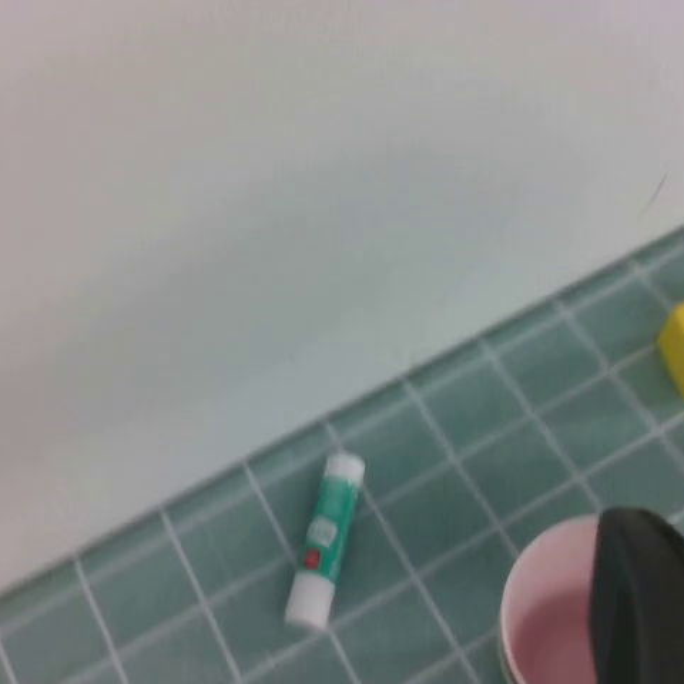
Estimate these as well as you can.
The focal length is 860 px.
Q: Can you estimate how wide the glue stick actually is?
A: approx. 20 millimeters
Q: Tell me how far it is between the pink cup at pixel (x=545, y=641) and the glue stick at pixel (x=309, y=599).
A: approx. 113 millimeters
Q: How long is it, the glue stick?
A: approx. 90 millimeters
